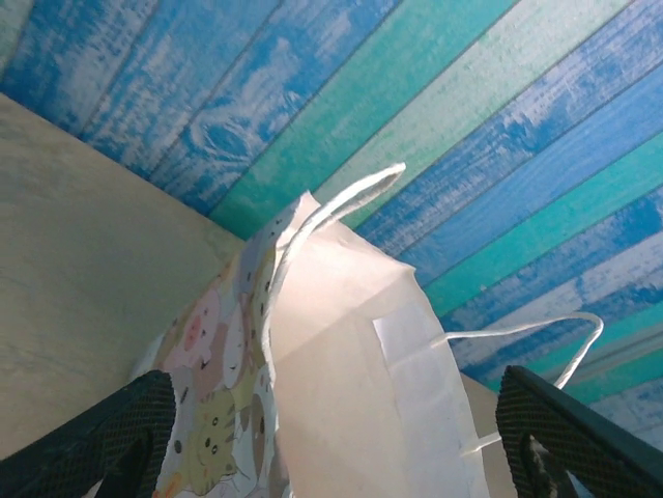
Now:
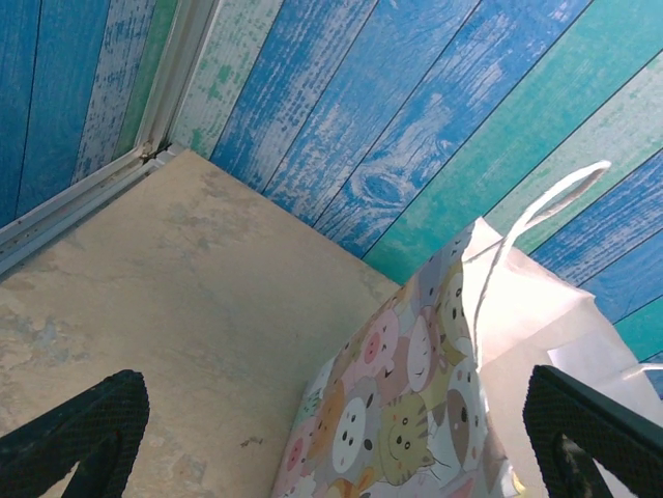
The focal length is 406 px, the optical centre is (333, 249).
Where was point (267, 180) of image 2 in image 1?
[85, 120]
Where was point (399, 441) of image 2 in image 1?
[207, 444]
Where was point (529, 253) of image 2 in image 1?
[371, 214]
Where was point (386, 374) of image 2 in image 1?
[203, 365]
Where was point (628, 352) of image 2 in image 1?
[436, 321]
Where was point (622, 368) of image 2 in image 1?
[430, 337]
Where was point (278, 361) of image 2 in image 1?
[98, 340]
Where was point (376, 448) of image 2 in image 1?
[185, 452]
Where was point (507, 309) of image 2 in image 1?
[338, 281]
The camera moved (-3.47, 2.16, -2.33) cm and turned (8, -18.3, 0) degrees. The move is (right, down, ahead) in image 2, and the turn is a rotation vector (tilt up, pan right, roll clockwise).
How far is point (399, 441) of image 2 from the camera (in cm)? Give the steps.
Match in image 1: (207, 444)
Lens distortion: small
With the camera's turn undone = (207, 444) rotated by (-8, 18.3, 0) degrees = (336, 508)
Disparity in y = 508 − 441 = 67 px
Pixels from centre = 508 − 249 = 259 px
Depth = (focal length × move down − pixels from centre × move ahead) / disparity = (406 × 2.16 − 259 × (-2.33)) / 67 = (876.96 − (-603.47)) / 67 = 1480.43 / 67 = 22.1 cm
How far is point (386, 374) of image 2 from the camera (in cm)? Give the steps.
Match in image 1: (203, 365)
Lens distortion: small
With the camera's turn undone = (203, 365) rotated by (-8, 18.3, 0) degrees = (334, 422)
Disparity in x = 334 − 386 = -52 px
Pixels from centre = 334 − 333 = 1 px
Depth = (focal length × move right − pixels from centre × move ahead) / disparity = (406 × (-3.47) − 1 × (-2.33)) / (-52) = (-1408.82 − (-2.33)) / (-52) = -1406.49 / (-52) = 27.0 cm
